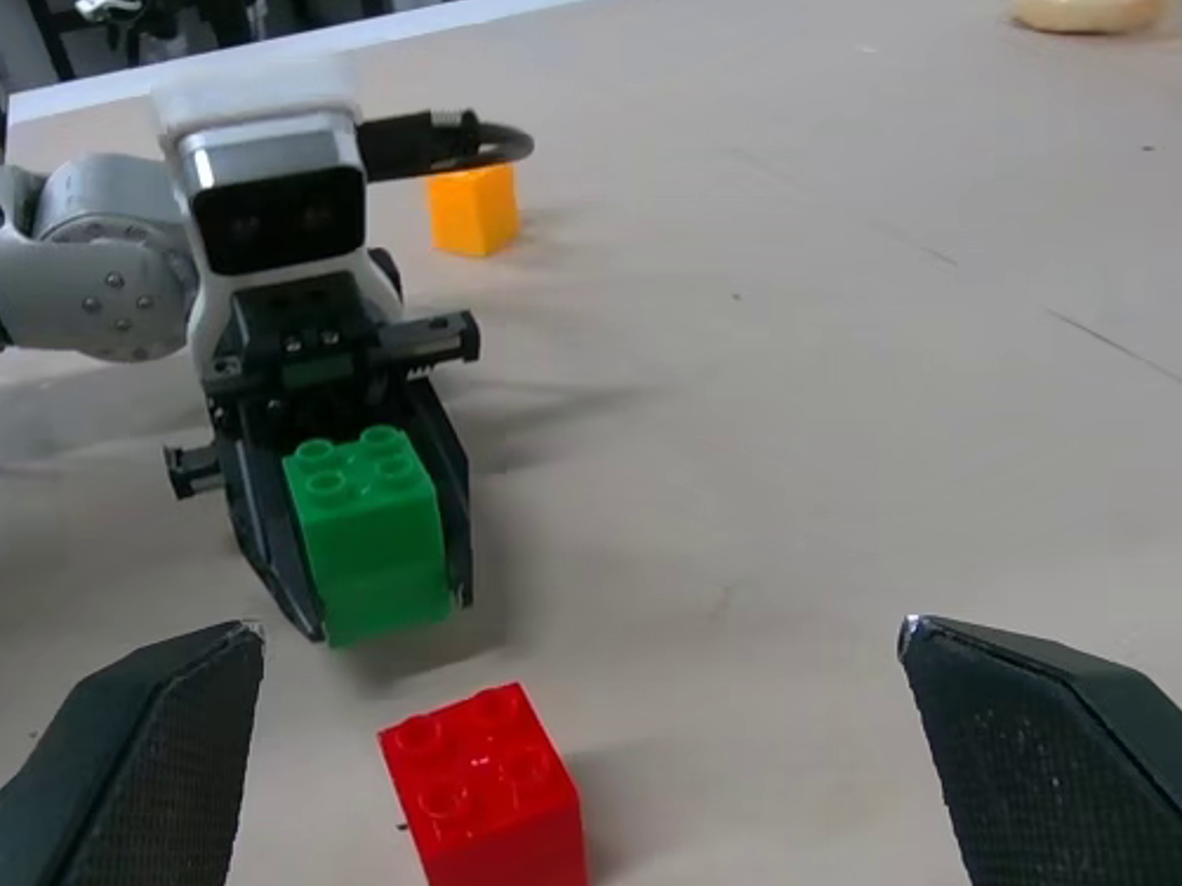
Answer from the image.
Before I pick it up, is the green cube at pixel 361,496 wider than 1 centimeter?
yes
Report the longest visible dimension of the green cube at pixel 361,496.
roughly 4.5 centimeters
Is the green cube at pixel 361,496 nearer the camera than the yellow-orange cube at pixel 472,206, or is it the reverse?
the green cube
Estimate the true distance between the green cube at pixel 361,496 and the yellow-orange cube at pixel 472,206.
roughly 24.4 centimeters
